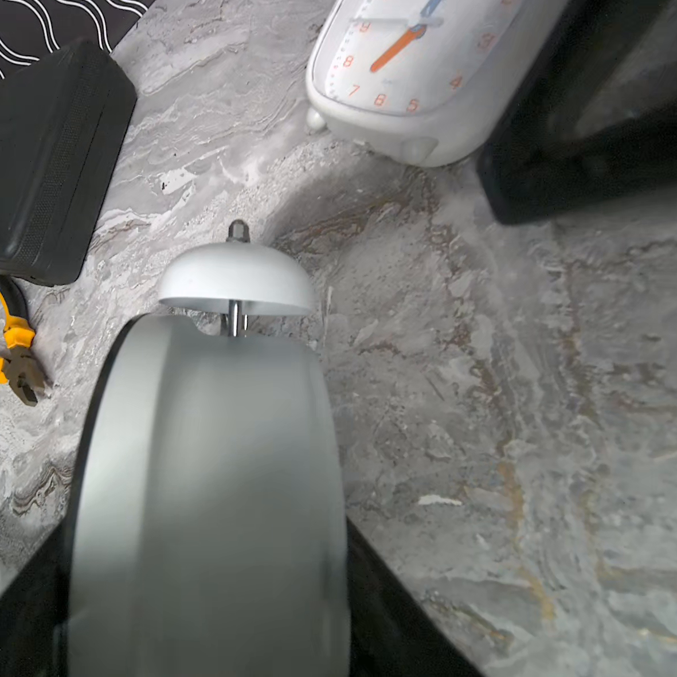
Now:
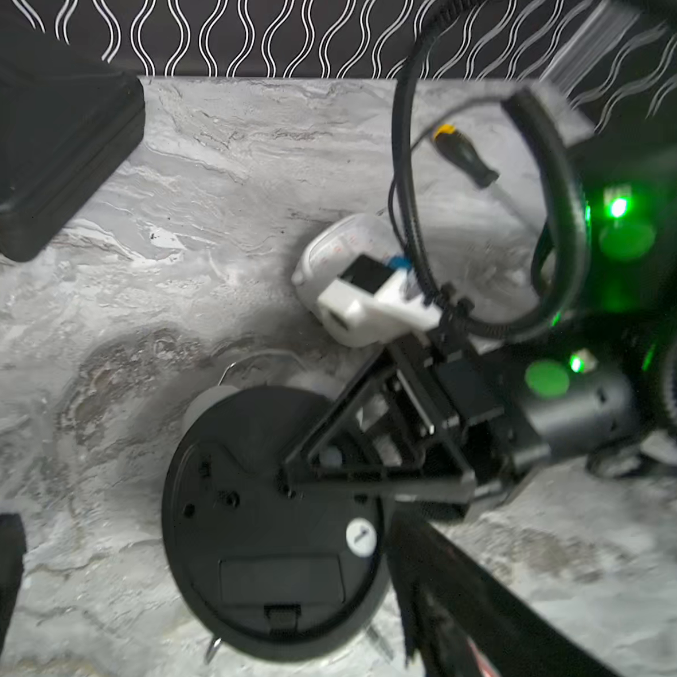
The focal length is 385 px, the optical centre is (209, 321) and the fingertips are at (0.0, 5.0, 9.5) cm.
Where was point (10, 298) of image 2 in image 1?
[72, 319]
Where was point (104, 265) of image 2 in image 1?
[129, 245]
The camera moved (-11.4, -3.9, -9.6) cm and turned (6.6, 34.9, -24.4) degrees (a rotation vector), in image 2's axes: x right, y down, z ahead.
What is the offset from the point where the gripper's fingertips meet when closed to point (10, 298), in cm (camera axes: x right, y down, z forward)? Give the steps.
In image 1: (72, 319)
Lens distortion: small
Without the rotation = (72, 319) rotated by (-6.6, -34.9, 24.4) degrees = (-303, 215)
Parallax in x = -303 - 10 = -313 px
Pixels from centre = -303 - 209 = -512 px
Depth = (focal length × move right - pixels from centre × move ahead) / parallax = (385 × (-11.4) - (-512) × (-9.6)) / (-313) = (-4389 - 4915.2) / (-313) = -9304.2 / (-313) = 29.7 cm
Right of the camera ≈ -15.3 cm
Down from the camera ≈ -1.6 cm
From the fingertips = (right, down, depth) - fingertips = (-15.3, -1.6, 29.7) - (0.0, 5.0, 9.5) = (-15.3, -6.6, 20.2) cm
Between the fingers? no
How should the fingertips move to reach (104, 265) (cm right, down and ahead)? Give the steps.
In image 1: (129, 245)
Lens distortion: small
Without the rotation = (129, 245) rotated by (-6.6, -34.9, 24.4) degrees = (-129, 175)
Parallax in x = -129 - 104 = -233 px
Pixels from centre = -129 - 209 = -338 px
Depth = (focal length × move right - pixels from centre × move ahead) / parallax = (385 × (-11.4) - (-338) × (-9.6)) / (-233) = (-4389 - 3244.8) / (-233) = -7633.8 / (-233) = 32.8 cm
Right of the camera ≈ -9.0 cm
Down from the camera ≈ -4.5 cm
From the fingertips = (right, down, depth) - fingertips = (-9.0, -4.5, 32.8) - (0.0, 5.0, 9.5) = (-9.0, -9.5, 23.3) cm
Between the fingers? no
